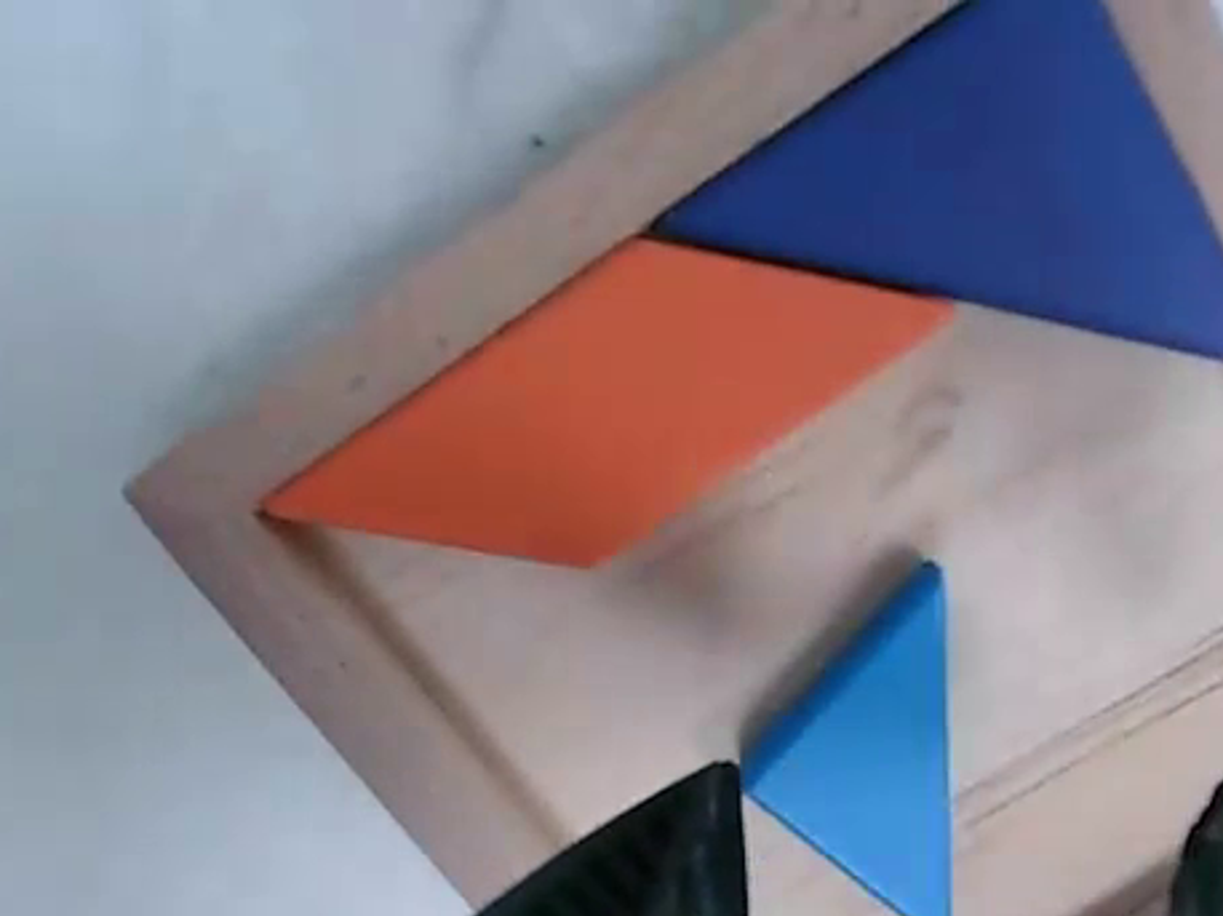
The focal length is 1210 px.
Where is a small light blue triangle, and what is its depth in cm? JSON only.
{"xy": [877, 749], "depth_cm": 14.8}
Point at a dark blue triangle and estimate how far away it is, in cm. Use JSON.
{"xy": [997, 174], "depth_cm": 13.0}
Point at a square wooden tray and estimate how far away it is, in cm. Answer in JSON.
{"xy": [249, 548], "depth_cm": 13.5}
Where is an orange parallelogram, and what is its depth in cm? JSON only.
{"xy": [610, 401], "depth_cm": 13.2}
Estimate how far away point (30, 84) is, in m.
0.13
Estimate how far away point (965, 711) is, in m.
0.15
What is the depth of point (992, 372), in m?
0.14
